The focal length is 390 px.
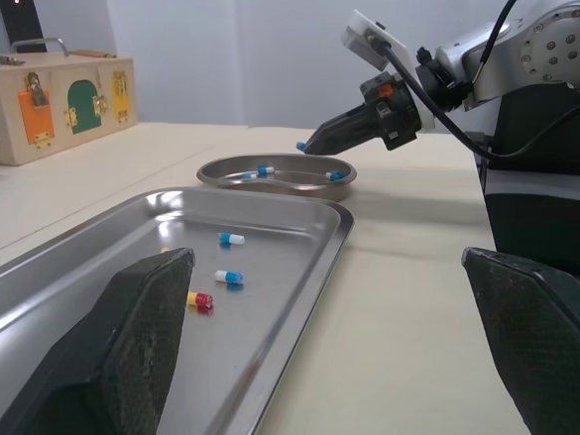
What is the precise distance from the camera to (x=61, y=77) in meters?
0.61

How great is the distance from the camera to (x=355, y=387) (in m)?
0.18

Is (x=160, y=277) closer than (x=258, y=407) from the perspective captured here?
Yes

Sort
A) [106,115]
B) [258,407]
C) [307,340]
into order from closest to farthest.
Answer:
[258,407] < [307,340] < [106,115]

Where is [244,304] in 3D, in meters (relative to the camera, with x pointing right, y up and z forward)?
(-0.028, -0.055, 0.246)

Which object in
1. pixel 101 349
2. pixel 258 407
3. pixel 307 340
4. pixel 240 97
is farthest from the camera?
pixel 240 97

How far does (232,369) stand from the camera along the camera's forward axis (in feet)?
0.64

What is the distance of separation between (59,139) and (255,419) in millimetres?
618

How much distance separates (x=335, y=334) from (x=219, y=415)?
0.08 metres

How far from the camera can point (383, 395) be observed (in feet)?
0.59

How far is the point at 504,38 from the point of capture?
0.30 metres

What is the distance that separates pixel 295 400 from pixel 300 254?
0.14 meters

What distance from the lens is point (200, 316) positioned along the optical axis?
0.24m

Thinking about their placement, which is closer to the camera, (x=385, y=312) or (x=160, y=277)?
(x=160, y=277)

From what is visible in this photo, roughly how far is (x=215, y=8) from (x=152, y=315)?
2.984ft

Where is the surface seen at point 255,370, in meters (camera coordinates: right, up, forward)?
(-0.016, -0.073, 0.185)

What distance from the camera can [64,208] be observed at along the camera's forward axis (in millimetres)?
399

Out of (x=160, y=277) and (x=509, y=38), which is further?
(x=509, y=38)

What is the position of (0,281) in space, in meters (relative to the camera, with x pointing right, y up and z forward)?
(-0.178, -0.040, 0.240)

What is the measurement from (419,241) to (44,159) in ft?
1.84

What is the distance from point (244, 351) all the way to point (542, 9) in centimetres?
32.0

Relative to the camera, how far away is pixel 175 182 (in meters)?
0.47

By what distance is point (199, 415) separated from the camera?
171 millimetres
